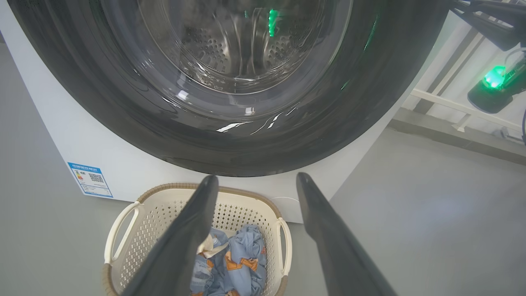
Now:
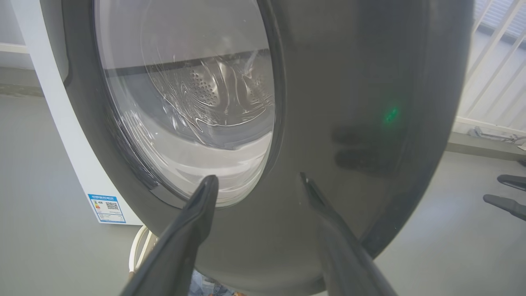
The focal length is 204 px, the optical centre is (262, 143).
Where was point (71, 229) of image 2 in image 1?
[53, 198]
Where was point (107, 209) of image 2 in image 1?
[90, 181]
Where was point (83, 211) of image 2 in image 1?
[68, 178]
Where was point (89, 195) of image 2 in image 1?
[70, 164]
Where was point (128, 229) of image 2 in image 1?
[114, 204]
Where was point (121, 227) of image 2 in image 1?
[107, 201]
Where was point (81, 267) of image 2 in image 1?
[60, 242]
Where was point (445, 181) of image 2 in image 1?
[464, 182]
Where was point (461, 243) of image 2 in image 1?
[476, 253]
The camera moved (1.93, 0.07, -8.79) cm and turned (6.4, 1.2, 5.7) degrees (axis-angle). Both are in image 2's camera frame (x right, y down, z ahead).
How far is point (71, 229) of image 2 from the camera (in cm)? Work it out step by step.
Match in image 1: (53, 198)
Lens distortion: too large to triangulate
Estimated depth ≈ 51.8 cm
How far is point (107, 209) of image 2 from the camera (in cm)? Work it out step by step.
Match in image 1: (90, 181)
Lens distortion: small
With the camera's turn undone = (90, 181) rotated by (-6.4, -1.2, -5.7) degrees = (83, 224)
Parallax in x = 83 − 107 = -24 px
Pixels from centre = 83 − 262 = -179 px
Depth = (focal length × move right − pixels from centre × move ahead) / parallax = (204 × 1.93 − (-179) × (-8.79)) / (-24) = (393.72 − 1573.41) / (-24) = -1179.69 / (-24) = 49.2 cm
